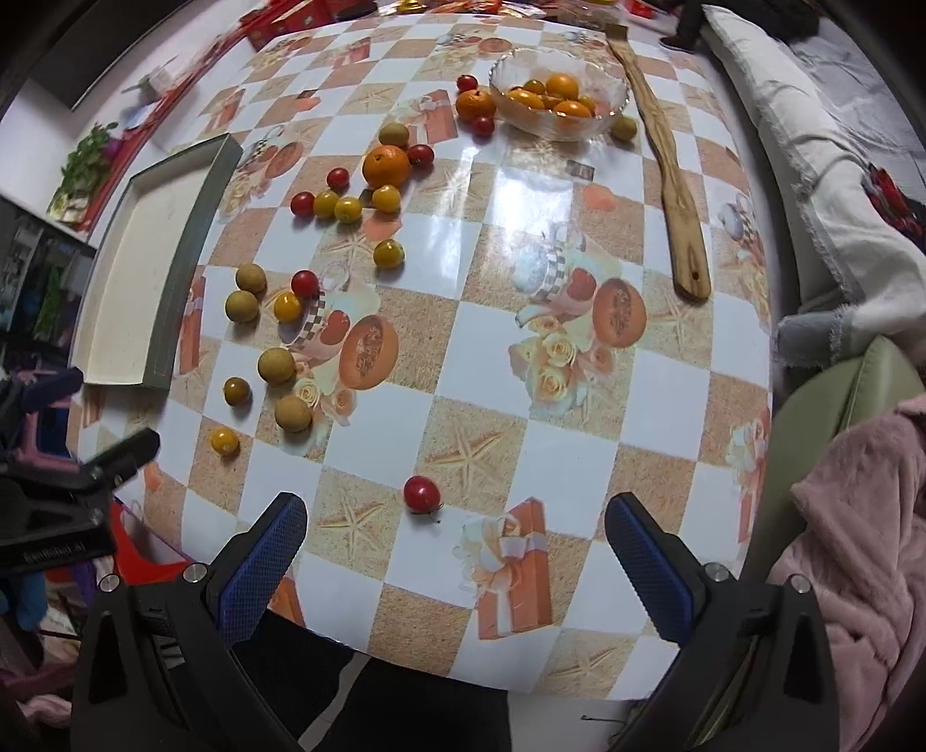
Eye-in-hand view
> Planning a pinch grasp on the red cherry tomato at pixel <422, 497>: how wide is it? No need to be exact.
22 mm
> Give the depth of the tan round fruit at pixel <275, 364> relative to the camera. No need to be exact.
222 mm
